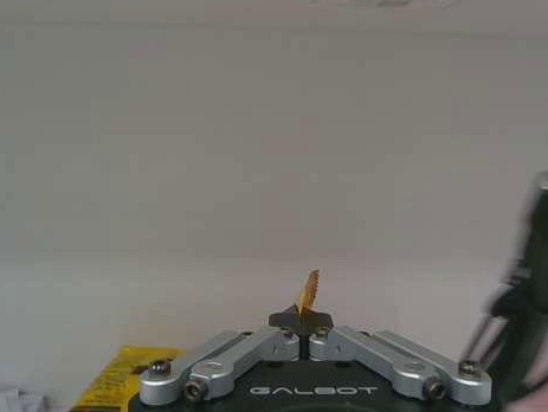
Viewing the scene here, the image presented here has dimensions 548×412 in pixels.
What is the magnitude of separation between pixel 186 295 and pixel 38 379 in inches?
6.63

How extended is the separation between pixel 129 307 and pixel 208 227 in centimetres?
11.1

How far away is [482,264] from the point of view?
44.2 cm

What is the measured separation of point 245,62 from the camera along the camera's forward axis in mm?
420

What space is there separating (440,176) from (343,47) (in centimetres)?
15.2

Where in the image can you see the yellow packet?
(109, 400)

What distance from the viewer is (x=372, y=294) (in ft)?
1.460

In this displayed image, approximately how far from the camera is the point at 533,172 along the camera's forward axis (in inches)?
17.11

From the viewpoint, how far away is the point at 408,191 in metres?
0.442

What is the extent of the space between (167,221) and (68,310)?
0.132m

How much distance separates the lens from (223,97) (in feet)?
1.385

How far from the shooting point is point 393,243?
0.448 meters

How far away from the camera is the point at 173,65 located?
41.7 cm

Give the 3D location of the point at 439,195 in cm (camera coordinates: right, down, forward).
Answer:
(15.9, -0.9, 44.2)

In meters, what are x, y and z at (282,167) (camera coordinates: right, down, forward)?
(0.008, -0.036, 0.434)
